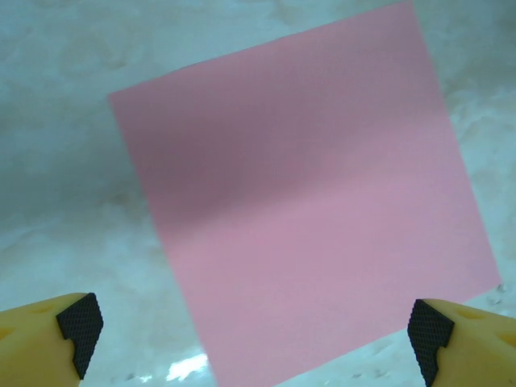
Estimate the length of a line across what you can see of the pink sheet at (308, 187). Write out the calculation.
Real size ≈ 19.5 cm
Edge pixels: (258, 46), (364, 343)
Size in pixels = √((364 - 258)² + (343 - 46)²) = 315 px
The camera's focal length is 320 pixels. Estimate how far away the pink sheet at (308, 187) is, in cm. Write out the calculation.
Depth = focal length × real size / size in pixels = 320 × 19.5 / 315 = 19.8 cm
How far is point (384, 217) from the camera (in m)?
0.200
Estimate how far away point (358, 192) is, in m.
0.197
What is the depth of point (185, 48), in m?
0.183
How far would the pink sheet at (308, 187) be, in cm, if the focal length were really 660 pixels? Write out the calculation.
Depth = focal length × real size / size in pixels = 660 × 19.5 / 315 = 40.9 cm
